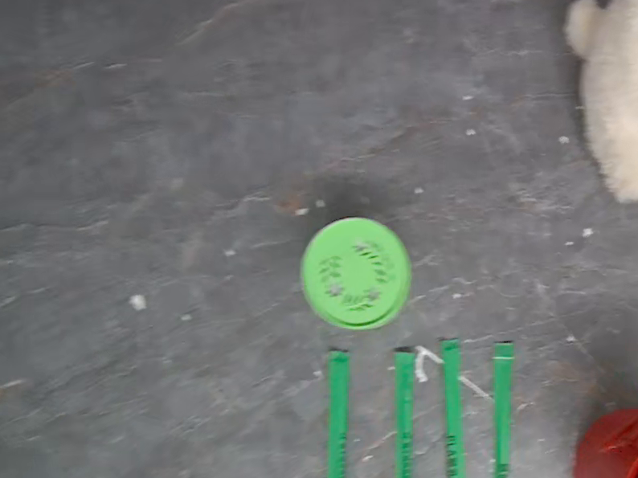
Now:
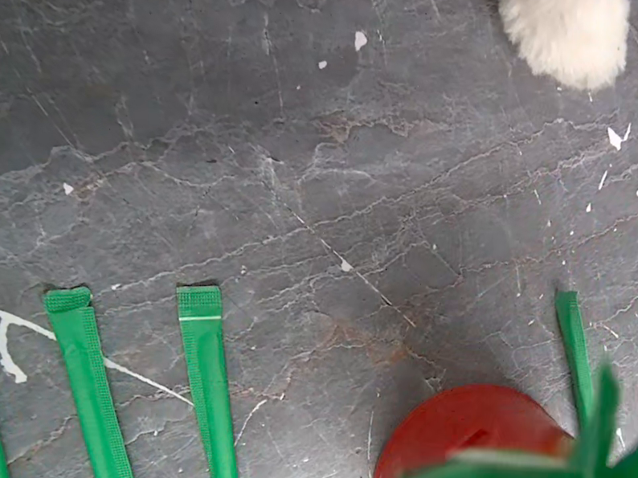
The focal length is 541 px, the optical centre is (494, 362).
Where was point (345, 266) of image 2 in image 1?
[571, 338]
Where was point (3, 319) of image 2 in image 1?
[421, 351]
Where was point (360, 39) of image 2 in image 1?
[587, 232]
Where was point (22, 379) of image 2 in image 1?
[424, 380]
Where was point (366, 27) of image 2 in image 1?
[591, 227]
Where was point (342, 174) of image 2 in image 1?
[574, 293]
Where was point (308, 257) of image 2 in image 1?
[554, 332]
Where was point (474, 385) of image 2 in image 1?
[634, 409]
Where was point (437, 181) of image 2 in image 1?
[620, 298]
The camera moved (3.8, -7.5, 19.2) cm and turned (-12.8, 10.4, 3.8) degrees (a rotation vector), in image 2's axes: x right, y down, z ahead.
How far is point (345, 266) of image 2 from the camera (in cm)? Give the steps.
Match in image 1: (571, 338)
Lens distortion: small
With the camera's turn undone = (571, 338) rotated by (12.8, -10.4, -3.8) degrees = (467, 212)
Disparity in x = 467 - 345 = 122 px
Pixels from centre = 467 - 494 = -27 px
Depth = (focal length * move right - pixels from centre * move ahead) / disparity = (541 * 3.8 - (-27) * 19.2) / 122 = (2055.8 - (-518.4)) / 122 = 2574.2 / 122 = 21.1 cm
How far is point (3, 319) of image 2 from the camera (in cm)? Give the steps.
Match in image 1: (421, 351)
Lens distortion: small
With the camera's turn undone = (421, 351) rotated by (12.8, -10.4, -3.8) degrees = (308, 233)
Disparity in x = 308 - 3 = 305 px
Pixels from centre = 308 - 494 = -186 px
Depth = (focal length * move right - pixels from centre * move ahead) / disparity = (541 * 3.8 - (-186) * 19.2) / 305 = (2055.8 - (-3571.2)) / 305 = 5627 / 305 = 18.4 cm
